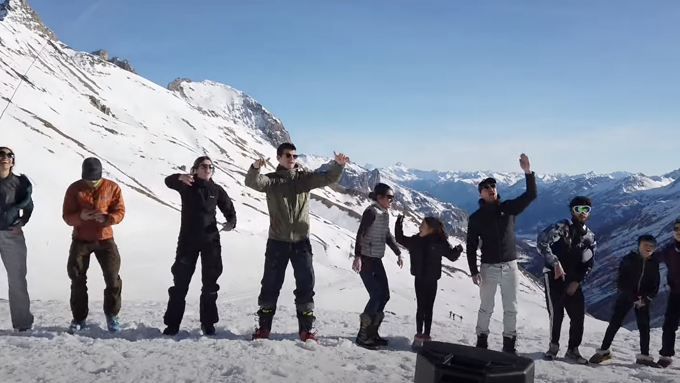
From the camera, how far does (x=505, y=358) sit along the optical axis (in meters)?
3.68

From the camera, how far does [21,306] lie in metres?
7.61

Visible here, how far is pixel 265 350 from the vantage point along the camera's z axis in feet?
22.5

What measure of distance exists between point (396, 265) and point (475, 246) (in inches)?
1755

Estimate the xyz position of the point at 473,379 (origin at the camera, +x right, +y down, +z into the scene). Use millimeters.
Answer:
(985, 1390, 3434)

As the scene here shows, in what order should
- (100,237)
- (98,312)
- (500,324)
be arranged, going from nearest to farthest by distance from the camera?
(100,237), (98,312), (500,324)

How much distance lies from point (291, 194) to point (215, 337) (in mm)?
2728

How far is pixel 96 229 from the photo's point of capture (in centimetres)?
750

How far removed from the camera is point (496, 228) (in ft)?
26.0

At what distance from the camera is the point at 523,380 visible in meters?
3.45

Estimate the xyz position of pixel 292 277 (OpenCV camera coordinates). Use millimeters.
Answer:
(-2611, 4732, 25373)

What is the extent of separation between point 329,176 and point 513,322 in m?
4.05

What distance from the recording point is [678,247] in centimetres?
849

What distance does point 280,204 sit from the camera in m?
7.60

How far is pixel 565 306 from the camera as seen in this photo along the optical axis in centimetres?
817

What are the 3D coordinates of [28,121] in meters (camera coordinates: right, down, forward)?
(-30.22, -6.76, 44.83)

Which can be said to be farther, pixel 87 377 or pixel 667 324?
pixel 667 324

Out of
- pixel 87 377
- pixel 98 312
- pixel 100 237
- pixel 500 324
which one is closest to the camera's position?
pixel 87 377

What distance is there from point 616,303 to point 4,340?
396 inches

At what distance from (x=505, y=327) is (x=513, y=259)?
119cm

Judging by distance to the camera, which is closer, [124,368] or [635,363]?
[124,368]

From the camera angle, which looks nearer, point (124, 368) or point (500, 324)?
point (124, 368)

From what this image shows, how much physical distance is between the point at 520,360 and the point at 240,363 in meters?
3.87
